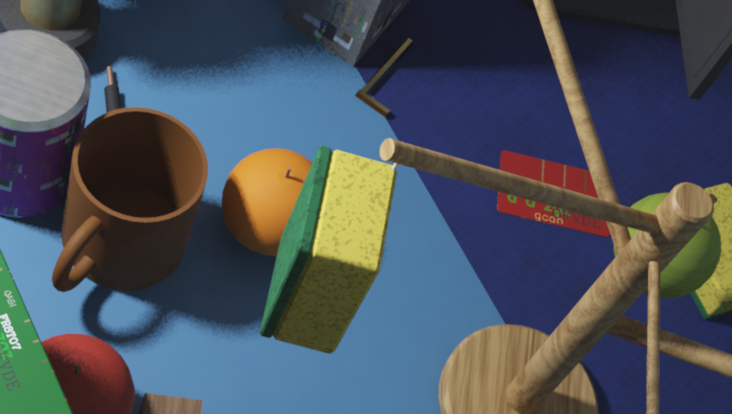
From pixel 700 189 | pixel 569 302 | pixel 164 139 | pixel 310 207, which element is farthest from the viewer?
pixel 569 302

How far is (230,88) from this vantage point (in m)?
1.029

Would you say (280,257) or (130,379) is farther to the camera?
(130,379)

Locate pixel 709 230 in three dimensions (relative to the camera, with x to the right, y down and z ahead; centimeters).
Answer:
(21.1, 1.5, 89.1)

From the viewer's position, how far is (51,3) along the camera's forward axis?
3.113ft

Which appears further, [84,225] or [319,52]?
[319,52]

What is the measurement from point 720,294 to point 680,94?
0.646 ft

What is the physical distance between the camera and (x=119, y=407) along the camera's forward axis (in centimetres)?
83.1

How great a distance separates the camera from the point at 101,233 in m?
0.873

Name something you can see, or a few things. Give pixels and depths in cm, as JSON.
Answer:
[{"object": "sponge", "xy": [329, 250], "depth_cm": 62.3}]

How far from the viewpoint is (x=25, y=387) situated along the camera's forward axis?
66.8 cm

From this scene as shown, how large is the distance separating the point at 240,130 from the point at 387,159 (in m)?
0.391

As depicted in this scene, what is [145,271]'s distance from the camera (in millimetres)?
910

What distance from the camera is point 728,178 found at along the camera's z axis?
110.5 centimetres

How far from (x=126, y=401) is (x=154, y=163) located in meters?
0.175

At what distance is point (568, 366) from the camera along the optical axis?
87.8 cm

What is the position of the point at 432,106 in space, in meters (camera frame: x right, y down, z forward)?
(0.049, -0.074, 1.068)

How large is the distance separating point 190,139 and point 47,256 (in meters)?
0.124
